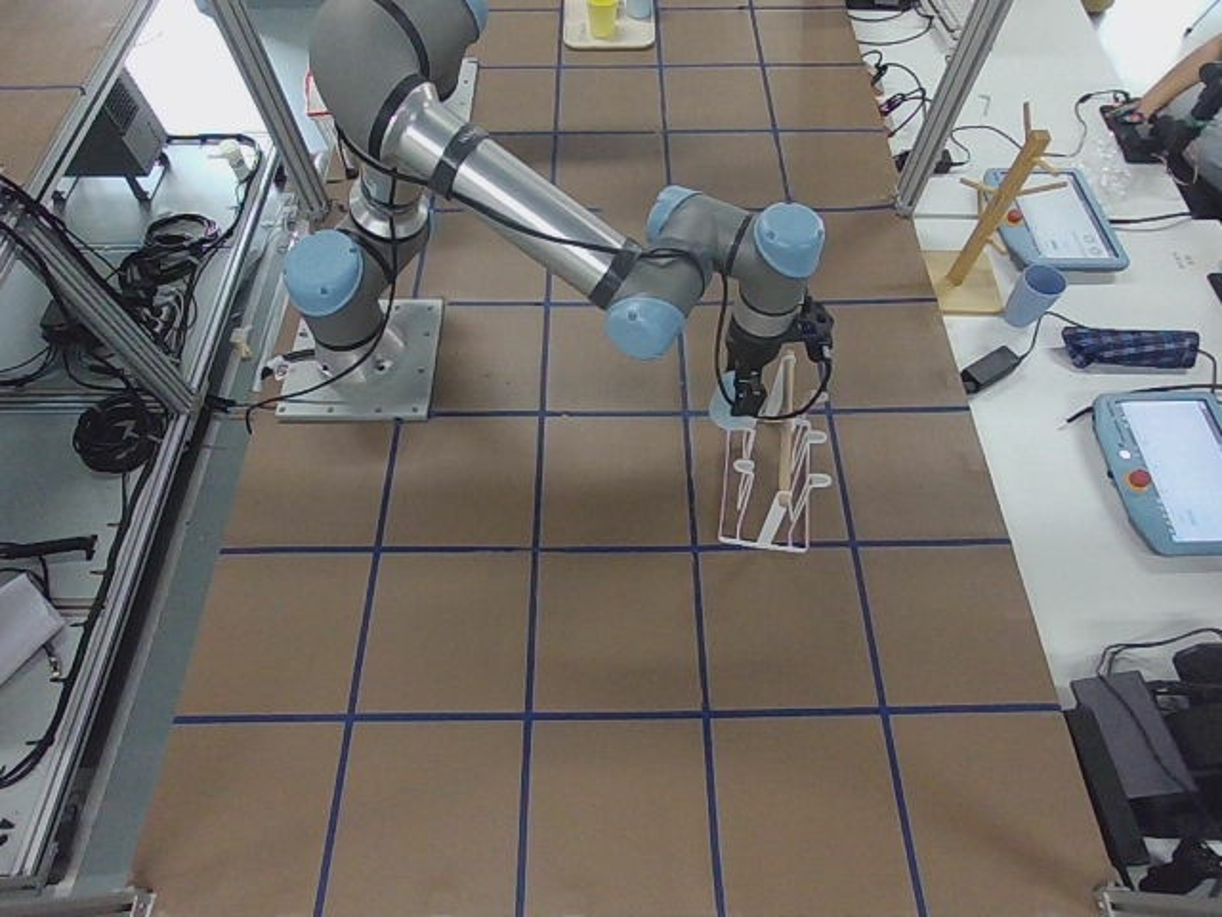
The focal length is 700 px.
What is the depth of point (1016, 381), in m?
1.298
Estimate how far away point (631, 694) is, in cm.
95.5
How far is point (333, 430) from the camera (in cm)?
116.1
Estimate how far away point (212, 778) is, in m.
0.907
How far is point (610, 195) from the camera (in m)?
1.438
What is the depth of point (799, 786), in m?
0.900
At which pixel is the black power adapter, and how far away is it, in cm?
(1003, 360), 129.8 cm
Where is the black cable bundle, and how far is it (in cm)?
(117, 432), 199.1 cm
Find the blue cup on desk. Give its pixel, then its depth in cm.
(1039, 285), 130.1 cm
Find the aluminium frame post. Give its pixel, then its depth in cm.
(953, 104), 119.6 cm
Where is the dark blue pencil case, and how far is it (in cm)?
(1085, 348), 130.5 cm
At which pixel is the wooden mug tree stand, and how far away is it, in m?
(970, 277), 1.399 m
